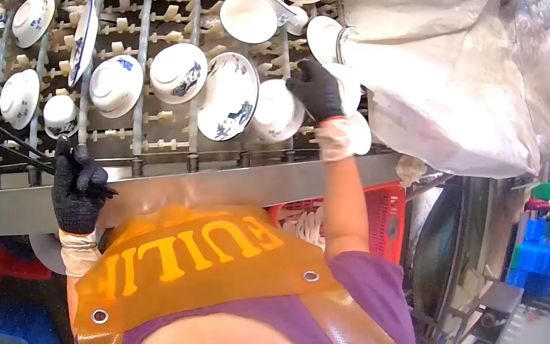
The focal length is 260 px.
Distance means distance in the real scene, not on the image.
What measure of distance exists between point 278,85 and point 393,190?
25.22 inches

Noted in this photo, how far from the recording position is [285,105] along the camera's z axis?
0.45 metres

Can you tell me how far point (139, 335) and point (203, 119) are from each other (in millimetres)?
399

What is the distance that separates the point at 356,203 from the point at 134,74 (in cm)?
42.0

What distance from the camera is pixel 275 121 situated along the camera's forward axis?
464 millimetres

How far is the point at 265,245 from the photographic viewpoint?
0.26 m

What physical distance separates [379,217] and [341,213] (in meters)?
0.63

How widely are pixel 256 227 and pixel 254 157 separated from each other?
0.26 meters

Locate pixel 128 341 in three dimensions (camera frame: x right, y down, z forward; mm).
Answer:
(-103, 126, 140)

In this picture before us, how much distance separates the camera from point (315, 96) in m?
0.44

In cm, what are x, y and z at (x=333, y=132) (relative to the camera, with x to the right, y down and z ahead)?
(9.1, -6.1, 39.5)

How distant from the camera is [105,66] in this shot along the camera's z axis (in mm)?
344

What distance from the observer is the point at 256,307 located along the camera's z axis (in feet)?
0.57

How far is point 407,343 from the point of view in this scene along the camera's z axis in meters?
0.17

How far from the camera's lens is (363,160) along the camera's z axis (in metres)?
0.70

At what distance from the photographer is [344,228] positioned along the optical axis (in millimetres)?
388

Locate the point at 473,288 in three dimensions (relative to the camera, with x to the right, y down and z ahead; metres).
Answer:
(1.561, 0.905, 1.448)
